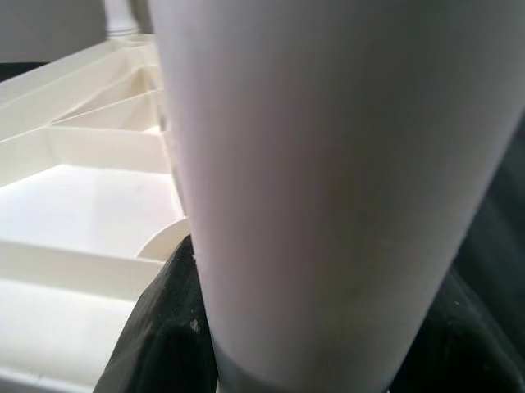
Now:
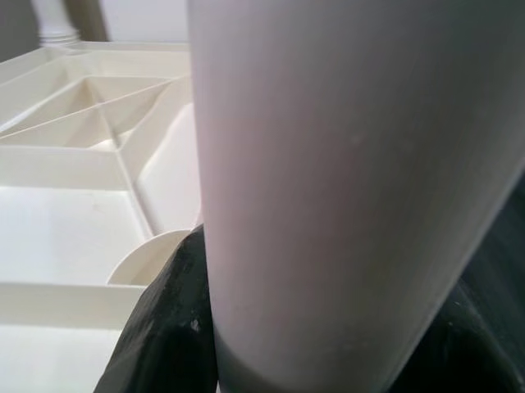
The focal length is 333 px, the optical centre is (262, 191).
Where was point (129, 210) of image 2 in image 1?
[168, 192]
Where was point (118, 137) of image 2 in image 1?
[164, 123]
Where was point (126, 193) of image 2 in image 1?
[167, 176]
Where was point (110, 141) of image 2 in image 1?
[158, 126]
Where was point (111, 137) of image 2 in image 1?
[159, 122]
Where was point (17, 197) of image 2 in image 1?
[72, 174]
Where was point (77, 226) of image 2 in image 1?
[120, 203]
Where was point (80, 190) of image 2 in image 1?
[126, 170]
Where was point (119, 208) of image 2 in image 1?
[159, 189]
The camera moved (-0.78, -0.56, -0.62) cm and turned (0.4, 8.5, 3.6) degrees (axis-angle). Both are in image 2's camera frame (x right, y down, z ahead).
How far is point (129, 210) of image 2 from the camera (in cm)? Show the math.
In image 1: (168, 192)
Lens distortion: small
Without the rotation = (168, 192) rotated by (-0.4, -8.5, -3.6) degrees = (112, 202)
Parallax in x = 112 - 129 = -17 px
Pixels from centre = 112 - 262 = -150 px
Depth = (focal length * move right - pixels from centre * move ahead) / parallax = (333 * (-0.78) - (-150) * (-0.62)) / (-17) = (-259.74 - 93) / (-17) = -352.74 / (-17) = 20.7 cm
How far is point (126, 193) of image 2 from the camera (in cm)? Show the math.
In image 1: (167, 176)
Lens distortion: small
Without the rotation = (167, 176) rotated by (-0.4, -8.5, -3.6) degrees = (110, 185)
Parallax in x = 110 - 126 = -16 px
Pixels from centre = 110 - 262 = -152 px
Depth = (focal length * move right - pixels from centre * move ahead) / parallax = (333 * (-0.78) - (-152) * (-0.62)) / (-16) = (-259.74 - 94.24) / (-16) = -353.98 / (-16) = 22.1 cm
